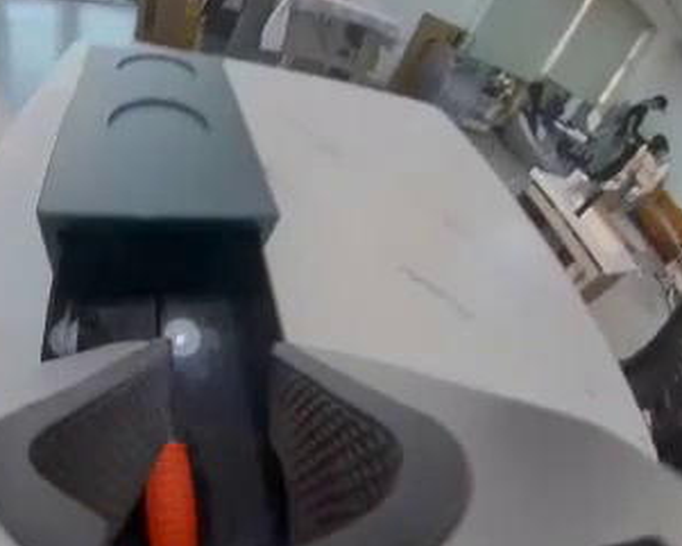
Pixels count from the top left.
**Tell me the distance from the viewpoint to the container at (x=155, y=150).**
8.0 in

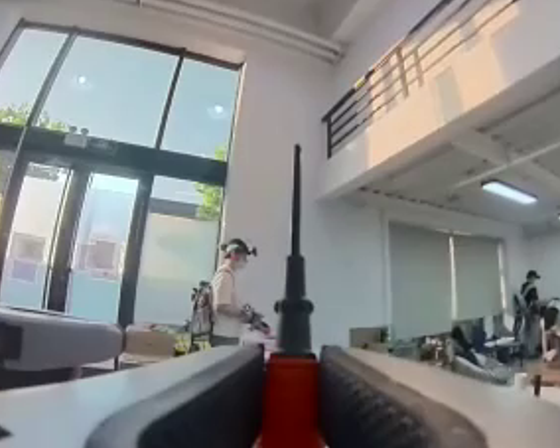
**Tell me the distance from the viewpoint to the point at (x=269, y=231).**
146.4 in

